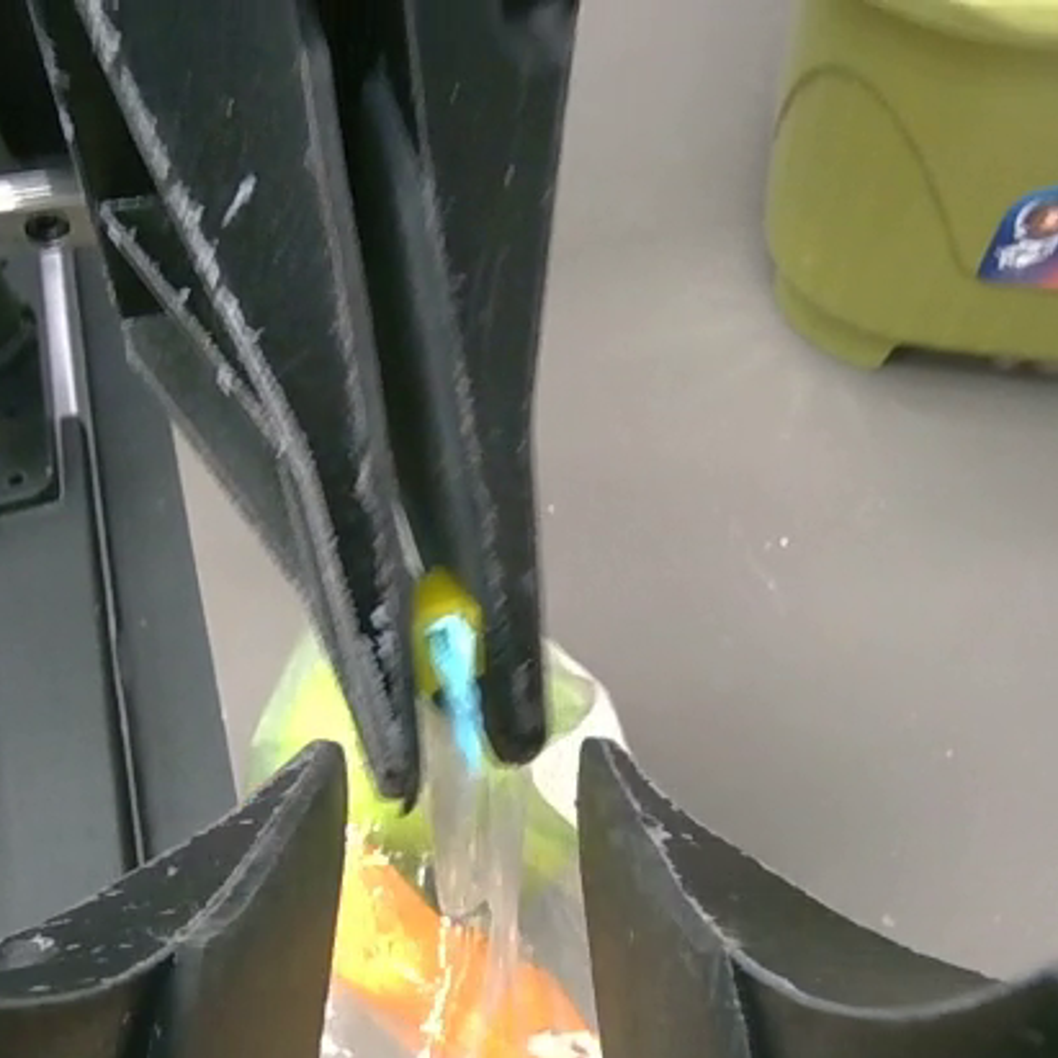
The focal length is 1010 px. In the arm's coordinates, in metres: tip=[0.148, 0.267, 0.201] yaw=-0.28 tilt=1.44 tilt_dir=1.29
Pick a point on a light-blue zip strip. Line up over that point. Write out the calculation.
Light-blue zip strip: pixel (456, 691)
Going straight down, the gripper lands at: (461, 763)
Error right in the image ≈ 0.000 m
Error up in the image ≈ -0.008 m (as if seen from straight overhead; perspective puts the point's pixel above the landing spot)
Image right, in the arm's axes = (cos(yaw), sin(yaw)) = (cos(-0.28), sin(-0.28)) = (0.961, -0.276)
Image up, in the arm's axes = (-sin(yaw), cos(yaw)) = (0.276, 0.961)
Move = error right · image right + error up · image up = 0.000 · (0.961, -0.276) + (-0.008) · (0.276, 0.961) = (-0.002, -0.008) m
Target = tip + move = (0.148, 0.267) + (-0.002, -0.008) = (0.146, 0.259) m
Length of the move = √((-0.002)² + (-0.008)²) = 0.008 m
Lined up before moving (within 0.02 m)? 0.008 < 0.02, so yes
